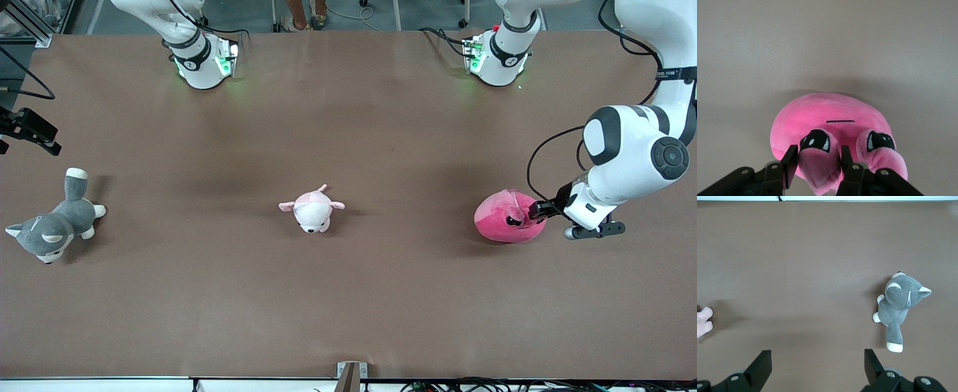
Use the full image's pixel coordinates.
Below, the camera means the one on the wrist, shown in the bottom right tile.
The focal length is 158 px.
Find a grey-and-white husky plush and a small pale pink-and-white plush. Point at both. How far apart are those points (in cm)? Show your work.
Grey-and-white husky plush: at (899, 305), depth ≈ 51.4 cm
Small pale pink-and-white plush: at (702, 320), depth ≈ 56.4 cm
Difference in the image plane ≈ 68.6 cm
Depth difference = 56.4 − 51.4 = 5.0 cm
Total distance = √(difference in the image plane² + depth difference²) = √(68.6² + 5.0²) = 68.8 cm
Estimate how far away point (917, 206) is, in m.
0.641
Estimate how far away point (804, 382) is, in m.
0.626
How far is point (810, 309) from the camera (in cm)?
62.6
